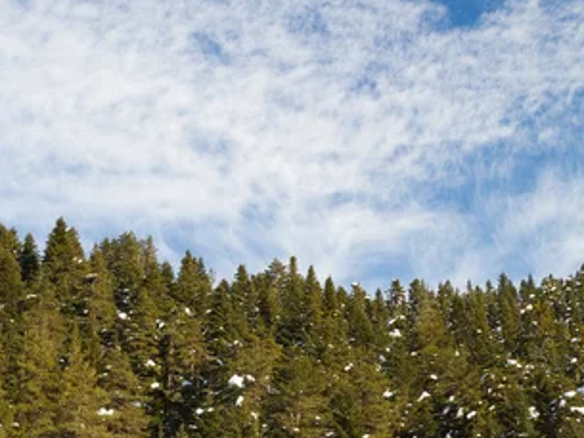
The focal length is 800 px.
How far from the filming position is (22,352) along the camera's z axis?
2550 inches

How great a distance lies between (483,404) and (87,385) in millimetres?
35604

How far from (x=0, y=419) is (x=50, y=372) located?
25.3ft

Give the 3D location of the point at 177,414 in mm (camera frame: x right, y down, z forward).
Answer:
(-10483, 18232, 77121)

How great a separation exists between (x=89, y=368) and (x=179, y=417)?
59.3 ft

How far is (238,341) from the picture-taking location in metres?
77.6

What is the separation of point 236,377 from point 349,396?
12.2 meters

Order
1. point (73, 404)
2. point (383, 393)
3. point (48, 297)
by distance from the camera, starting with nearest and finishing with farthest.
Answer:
point (73, 404)
point (383, 393)
point (48, 297)

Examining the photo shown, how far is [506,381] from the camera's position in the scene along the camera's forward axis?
77404mm

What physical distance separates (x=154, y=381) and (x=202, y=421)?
2491 centimetres

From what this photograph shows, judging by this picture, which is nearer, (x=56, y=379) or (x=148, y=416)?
(x=56, y=379)

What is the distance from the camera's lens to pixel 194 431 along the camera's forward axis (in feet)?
194

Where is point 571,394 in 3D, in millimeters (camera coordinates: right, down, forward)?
(23645, 14986, 65707)

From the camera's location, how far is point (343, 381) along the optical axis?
63313 mm

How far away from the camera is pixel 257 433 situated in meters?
53.7

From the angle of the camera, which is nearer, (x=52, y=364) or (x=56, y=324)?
(x=52, y=364)

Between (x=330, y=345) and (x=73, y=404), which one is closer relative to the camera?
(x=73, y=404)

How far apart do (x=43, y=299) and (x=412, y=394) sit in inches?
1454

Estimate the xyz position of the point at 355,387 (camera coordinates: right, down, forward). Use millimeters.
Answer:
(4922, 12973, 61725)

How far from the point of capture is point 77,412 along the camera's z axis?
53.5 meters

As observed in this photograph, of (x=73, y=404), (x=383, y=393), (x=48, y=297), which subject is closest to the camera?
(x=73, y=404)

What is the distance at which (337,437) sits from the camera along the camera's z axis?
57062 mm

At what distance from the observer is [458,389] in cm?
7252
